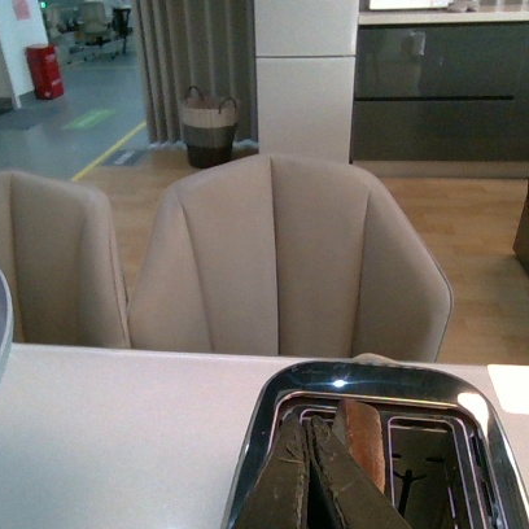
Relative to the gripper's current aim, how far over and up or down is the toaster at 494,455? Measure in centimeters. right: 12.2 and down: 14.1
Before approaching the bread at 362,441, how far must I move horizontally and vertically to be lined up? Measure in centimeters. right: 3.8 and down: 9.8
Guess how far the toaster at 494,455 is from the lens. Measure in centimeters. Number only. 28.6
Project the fingertip-to-bread at 362,441 vector onto the approach axis: how long is it? Measure in centimeters. Number only. 10.0
